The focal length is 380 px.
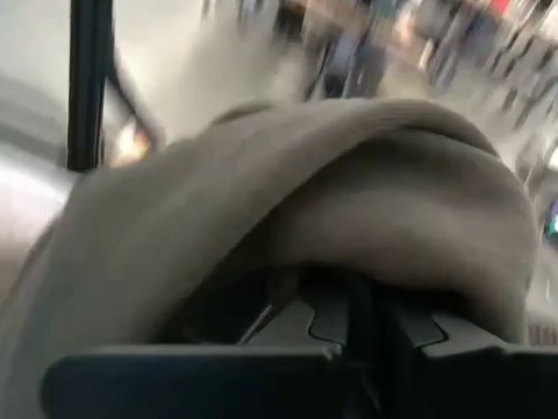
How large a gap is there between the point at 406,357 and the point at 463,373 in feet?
0.06

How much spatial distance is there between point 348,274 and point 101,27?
539mm

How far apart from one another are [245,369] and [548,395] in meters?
0.03

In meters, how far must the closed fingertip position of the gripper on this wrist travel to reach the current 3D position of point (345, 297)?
0.03

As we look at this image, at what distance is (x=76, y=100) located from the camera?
1.831ft

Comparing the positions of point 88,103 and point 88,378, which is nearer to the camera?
point 88,378

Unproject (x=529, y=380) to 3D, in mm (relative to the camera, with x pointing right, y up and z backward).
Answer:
(23, -16, -32)

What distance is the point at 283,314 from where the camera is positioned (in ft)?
0.22

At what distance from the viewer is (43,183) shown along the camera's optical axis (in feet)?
2.09

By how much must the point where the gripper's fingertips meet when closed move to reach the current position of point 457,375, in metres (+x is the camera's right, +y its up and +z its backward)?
(-0.001, 0.000, 0.066)

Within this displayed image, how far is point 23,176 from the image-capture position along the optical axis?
636 mm

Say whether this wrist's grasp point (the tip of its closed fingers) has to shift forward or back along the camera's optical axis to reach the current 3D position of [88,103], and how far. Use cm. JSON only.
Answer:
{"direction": "forward", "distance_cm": 45.3}

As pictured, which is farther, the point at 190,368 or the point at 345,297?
the point at 345,297

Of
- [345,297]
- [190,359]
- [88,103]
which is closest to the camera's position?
[190,359]

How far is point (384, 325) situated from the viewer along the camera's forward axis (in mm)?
70

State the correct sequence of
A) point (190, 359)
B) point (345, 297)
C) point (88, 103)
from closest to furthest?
point (190, 359)
point (345, 297)
point (88, 103)

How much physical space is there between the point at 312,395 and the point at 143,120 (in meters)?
0.60

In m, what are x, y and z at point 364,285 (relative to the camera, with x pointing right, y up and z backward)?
(0.019, -0.017, -0.081)

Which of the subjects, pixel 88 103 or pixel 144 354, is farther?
pixel 88 103

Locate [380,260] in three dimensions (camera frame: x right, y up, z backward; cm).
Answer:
(2.2, -1.1, -7.9)

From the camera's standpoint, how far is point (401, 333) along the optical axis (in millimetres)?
61

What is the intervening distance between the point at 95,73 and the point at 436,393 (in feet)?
1.95

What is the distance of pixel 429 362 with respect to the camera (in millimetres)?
50

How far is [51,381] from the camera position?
0.04 m

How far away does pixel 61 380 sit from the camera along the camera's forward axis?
3.7cm
